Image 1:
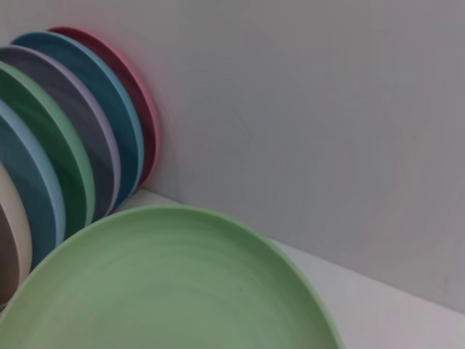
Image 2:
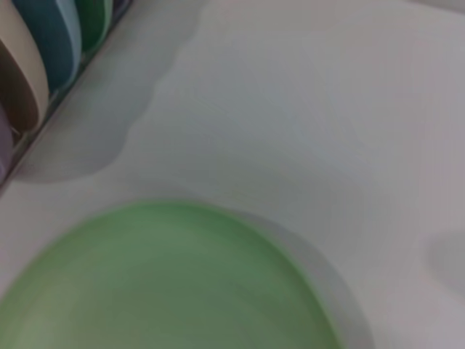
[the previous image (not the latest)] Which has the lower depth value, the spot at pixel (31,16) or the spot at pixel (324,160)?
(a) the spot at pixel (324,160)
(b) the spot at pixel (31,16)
(a) the spot at pixel (324,160)
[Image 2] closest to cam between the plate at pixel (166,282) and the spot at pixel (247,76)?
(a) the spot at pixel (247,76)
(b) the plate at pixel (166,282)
(b) the plate at pixel (166,282)
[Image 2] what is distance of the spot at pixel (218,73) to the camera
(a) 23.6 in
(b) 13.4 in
(b) 13.4 in
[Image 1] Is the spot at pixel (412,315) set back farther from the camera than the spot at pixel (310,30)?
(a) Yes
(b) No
(a) Yes
